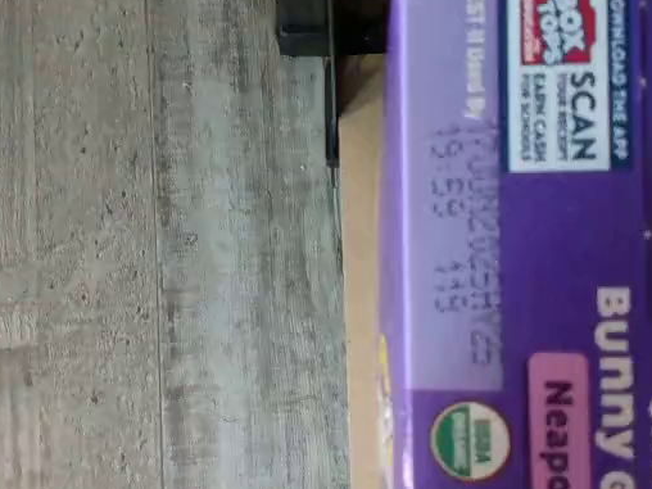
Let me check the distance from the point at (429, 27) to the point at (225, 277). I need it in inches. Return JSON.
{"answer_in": 11.1}
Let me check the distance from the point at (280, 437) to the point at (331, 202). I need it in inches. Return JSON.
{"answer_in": 4.5}
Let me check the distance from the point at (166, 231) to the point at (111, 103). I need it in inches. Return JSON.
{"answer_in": 2.7}
